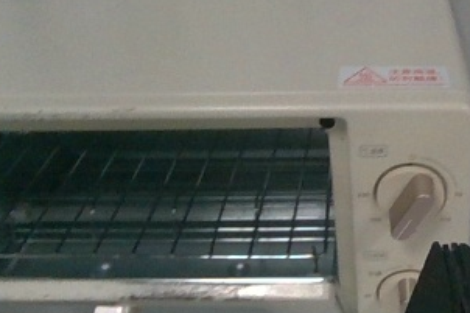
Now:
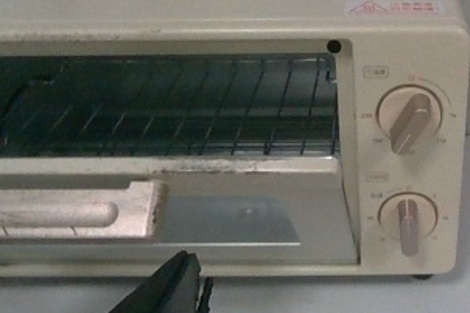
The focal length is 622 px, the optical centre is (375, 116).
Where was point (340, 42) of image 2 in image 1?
[333, 119]
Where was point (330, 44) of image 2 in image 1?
[323, 120]
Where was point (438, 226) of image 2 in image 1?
hidden
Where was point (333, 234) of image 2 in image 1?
[328, 312]
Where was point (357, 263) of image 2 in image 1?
out of view
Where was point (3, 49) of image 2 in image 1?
out of view
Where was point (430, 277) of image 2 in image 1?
out of view
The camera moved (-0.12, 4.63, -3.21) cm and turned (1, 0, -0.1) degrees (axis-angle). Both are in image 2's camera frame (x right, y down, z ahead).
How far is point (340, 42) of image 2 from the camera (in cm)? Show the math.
In image 1: (333, 119)
Lens distortion: small
With the camera's turn undone = (333, 119) rotated by (-1, 0, 0.1) degrees = (333, 130)
Disparity in y = 130 - 42 = 88 px
Pixels from centre = 130 - 116 = 14 px
Depth = (focal length * move down - pixels from centre * move ahead) / disparity = (622 * 4.63 - 14 * (-3.21)) / 88 = (2879.86 - (-44.94)) / 88 = 2924.8 / 88 = 33.2 cm
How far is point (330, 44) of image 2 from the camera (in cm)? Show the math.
In image 1: (323, 120)
Lens distortion: small
With the camera's turn undone = (323, 120) rotated by (-1, 0, 0.1) degrees = (323, 131)
Disparity in y = 131 - 44 = 87 px
Pixels from centre = 131 - 116 = 15 px
Depth = (focal length * move down - pixels from centre * move ahead) / disparity = (622 * 4.63 - 15 * (-3.21)) / 87 = (2879.86 - (-48.15)) / 87 = 2928.01 / 87 = 33.7 cm
